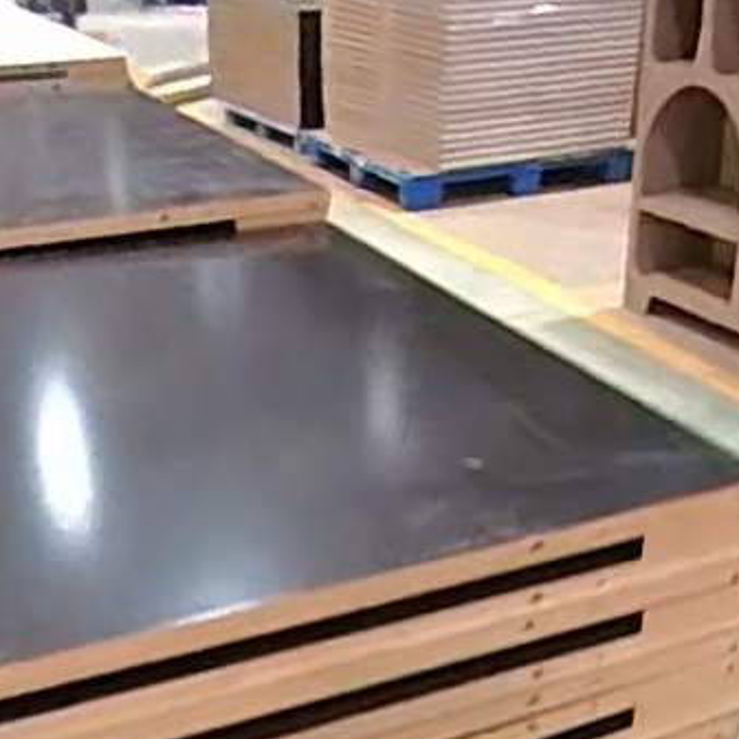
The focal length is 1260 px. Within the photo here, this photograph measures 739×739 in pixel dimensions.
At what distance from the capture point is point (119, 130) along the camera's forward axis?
1096 millimetres

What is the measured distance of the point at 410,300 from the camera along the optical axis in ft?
2.525

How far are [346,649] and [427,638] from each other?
34 mm

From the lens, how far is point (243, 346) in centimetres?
70.2

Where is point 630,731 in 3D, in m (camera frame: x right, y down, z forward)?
(0.116, 0.161, 0.552)

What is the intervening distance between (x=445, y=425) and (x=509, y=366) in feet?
0.269

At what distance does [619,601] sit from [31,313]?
1.280 ft

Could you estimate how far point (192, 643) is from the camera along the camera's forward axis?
1.410ft

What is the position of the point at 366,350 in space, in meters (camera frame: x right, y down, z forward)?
(-0.002, -0.010, 0.696)

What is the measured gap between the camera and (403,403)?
0.619m

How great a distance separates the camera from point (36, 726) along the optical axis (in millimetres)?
414

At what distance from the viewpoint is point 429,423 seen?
59.8cm

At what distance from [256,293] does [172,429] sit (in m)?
0.205

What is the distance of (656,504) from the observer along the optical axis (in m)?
0.509

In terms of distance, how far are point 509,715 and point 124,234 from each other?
1.504 ft

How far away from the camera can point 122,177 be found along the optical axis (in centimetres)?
94.5

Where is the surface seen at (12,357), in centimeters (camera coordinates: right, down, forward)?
(-18.8, -0.6, 66.5)

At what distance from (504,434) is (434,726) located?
0.146m
